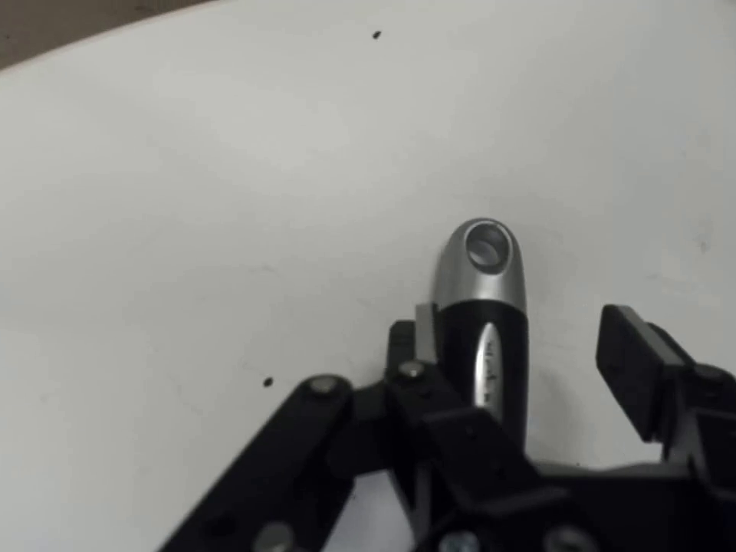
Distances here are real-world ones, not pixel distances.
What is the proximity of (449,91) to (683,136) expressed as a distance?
10.1cm

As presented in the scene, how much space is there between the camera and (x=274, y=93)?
0.20m

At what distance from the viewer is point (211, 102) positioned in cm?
19.5

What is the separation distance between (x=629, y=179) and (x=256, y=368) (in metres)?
0.16

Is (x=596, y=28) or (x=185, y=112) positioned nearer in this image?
(x=185, y=112)

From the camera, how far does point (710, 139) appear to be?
0.739ft

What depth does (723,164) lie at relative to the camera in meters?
0.22

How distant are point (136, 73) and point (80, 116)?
0.90 inches

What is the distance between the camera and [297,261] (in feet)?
0.61

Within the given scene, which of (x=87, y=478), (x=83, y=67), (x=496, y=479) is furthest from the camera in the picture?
(x=83, y=67)

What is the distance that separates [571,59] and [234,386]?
180 mm

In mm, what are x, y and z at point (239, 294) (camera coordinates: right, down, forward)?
(-40, 6, 181)

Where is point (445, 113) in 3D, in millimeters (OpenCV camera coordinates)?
(29, -61, 208)

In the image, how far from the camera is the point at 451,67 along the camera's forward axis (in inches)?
8.41

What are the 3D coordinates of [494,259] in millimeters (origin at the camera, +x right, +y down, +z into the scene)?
(40, -5, 176)

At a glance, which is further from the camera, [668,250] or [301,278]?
[668,250]

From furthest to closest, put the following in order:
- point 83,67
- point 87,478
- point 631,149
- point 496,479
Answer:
1. point 631,149
2. point 83,67
3. point 87,478
4. point 496,479

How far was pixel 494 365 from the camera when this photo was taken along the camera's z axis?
6.14 inches

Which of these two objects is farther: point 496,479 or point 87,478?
point 87,478

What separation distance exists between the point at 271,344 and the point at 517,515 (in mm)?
116

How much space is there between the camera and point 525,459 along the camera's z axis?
0.09 m

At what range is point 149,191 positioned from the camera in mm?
185

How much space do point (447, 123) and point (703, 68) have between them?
0.12m
